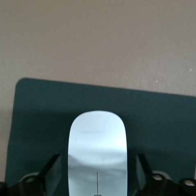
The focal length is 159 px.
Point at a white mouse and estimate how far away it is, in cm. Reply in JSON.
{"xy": [96, 147], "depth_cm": 15.1}
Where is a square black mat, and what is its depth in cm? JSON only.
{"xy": [161, 123], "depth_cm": 17.0}
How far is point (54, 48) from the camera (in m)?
0.17
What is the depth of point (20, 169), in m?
0.17
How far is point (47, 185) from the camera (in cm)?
11.9
